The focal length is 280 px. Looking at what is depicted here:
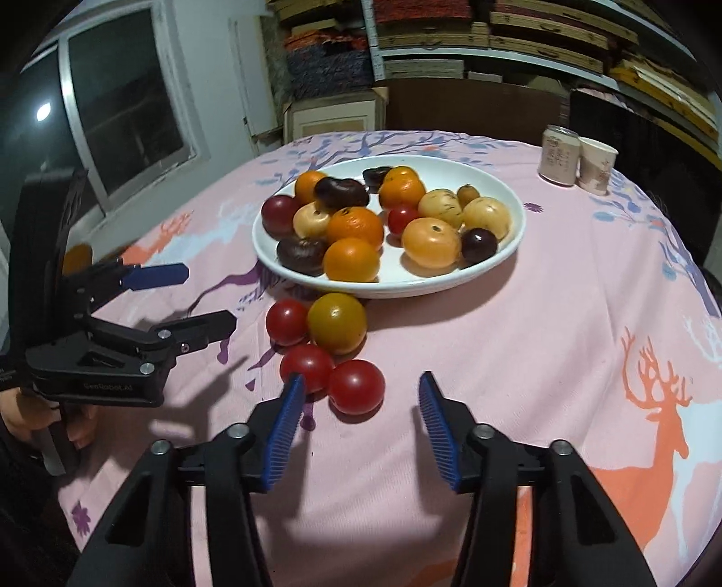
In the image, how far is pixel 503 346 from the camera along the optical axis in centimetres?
15.9

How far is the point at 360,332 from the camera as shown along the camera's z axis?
0.165 metres

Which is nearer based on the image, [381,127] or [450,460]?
[450,460]

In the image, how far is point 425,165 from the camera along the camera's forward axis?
12.35 inches

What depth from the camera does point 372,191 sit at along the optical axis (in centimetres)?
31.1

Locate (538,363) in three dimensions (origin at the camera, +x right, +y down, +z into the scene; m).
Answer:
(0.107, 0.034, 0.144)

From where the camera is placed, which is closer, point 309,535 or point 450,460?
point 450,460

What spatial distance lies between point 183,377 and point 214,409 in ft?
0.147

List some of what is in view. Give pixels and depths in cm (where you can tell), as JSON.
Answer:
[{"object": "white plate", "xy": [517, 219], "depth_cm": 20.1}, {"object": "window", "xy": [126, 103]}, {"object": "yellow-green fruit", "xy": [337, 322], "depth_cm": 15.7}, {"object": "can", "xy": [560, 155], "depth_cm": 29.1}, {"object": "paper cup", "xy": [595, 157]}]

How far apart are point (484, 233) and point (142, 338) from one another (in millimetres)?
220

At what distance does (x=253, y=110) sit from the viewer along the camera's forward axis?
120.2cm

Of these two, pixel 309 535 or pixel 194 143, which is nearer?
pixel 309 535

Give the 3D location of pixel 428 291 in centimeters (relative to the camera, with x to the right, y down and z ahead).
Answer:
(3.9, -1.0, 16.5)

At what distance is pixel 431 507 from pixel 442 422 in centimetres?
5.6

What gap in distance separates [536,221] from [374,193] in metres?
0.192

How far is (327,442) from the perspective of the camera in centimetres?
13.5

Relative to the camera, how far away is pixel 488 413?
0.131 m

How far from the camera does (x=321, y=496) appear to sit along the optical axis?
0.371 ft
